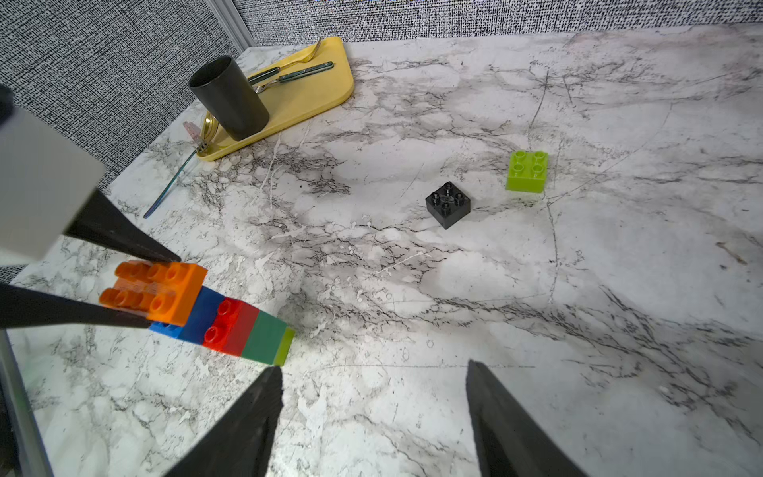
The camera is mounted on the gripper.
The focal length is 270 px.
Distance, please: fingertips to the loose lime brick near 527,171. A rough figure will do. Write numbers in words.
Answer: twenty-four centimetres
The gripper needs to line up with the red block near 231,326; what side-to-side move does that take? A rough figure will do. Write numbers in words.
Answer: left nine centimetres
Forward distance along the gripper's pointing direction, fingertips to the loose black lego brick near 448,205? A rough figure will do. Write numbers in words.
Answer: eighteen centimetres
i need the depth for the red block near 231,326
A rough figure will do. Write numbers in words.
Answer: eighteen centimetres
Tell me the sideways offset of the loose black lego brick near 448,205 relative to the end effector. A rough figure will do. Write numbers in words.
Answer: right seven centimetres
